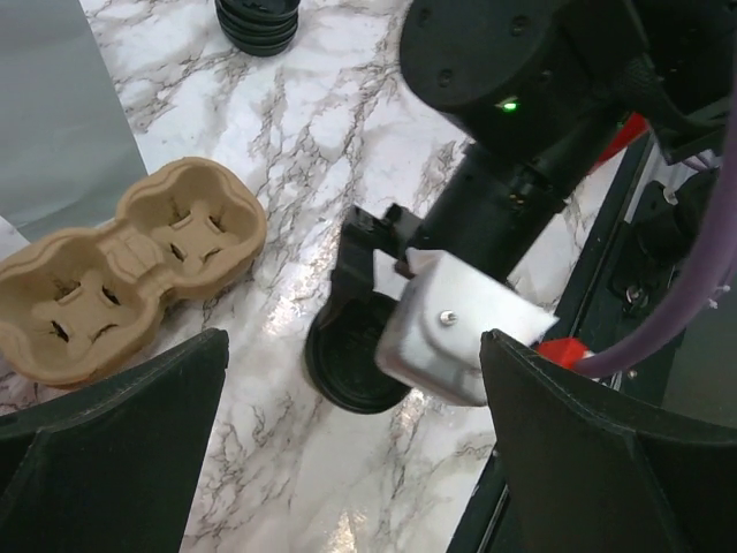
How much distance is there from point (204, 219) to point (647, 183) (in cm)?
58.5

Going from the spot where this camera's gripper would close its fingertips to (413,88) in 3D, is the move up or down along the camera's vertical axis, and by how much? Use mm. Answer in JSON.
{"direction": "up", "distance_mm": 89}

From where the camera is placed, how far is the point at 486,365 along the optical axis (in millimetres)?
141

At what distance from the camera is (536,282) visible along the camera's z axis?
0.526 metres

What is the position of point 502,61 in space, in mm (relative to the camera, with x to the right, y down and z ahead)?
(41, -70, 142)

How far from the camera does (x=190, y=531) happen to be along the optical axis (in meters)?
0.362

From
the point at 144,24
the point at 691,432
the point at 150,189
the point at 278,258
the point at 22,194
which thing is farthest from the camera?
the point at 144,24

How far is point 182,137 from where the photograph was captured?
47.1 centimetres

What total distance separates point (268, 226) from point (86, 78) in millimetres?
207

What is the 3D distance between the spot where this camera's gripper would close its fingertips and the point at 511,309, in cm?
6.0

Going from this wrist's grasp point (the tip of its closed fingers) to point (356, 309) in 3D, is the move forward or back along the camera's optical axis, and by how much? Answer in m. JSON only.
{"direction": "forward", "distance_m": 0.167}

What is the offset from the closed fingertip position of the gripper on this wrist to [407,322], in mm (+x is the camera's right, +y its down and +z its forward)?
(19, -4, 14)

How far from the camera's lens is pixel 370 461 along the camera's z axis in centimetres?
41.5

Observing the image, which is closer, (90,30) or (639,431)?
(639,431)

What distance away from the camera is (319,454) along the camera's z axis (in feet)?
1.332

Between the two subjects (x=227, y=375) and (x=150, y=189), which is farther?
(x=227, y=375)

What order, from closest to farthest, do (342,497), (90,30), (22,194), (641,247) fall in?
(90,30), (22,194), (342,497), (641,247)

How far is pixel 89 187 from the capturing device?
369 mm

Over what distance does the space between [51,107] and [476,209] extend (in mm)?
277

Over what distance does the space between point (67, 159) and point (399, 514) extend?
1.308ft

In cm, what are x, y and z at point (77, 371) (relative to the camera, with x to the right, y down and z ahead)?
(-20.8, 6.3, 31.7)

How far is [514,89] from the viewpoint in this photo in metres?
0.144

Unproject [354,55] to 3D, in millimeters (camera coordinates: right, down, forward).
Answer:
(-22, -286, 567)

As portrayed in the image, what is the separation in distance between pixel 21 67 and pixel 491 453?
47.5 cm

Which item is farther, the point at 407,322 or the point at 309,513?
the point at 309,513

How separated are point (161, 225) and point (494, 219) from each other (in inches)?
12.11

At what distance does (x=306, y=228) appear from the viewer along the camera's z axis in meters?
0.474
